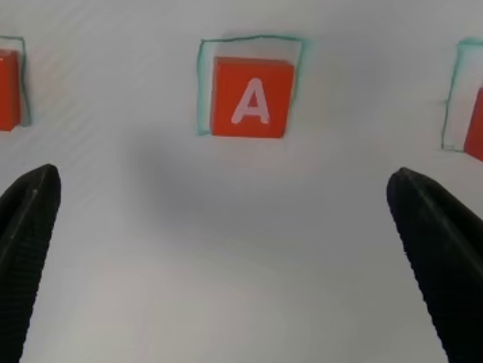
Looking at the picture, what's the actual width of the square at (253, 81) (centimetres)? 3.0 cm.
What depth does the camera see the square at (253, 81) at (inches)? 6.6 in.
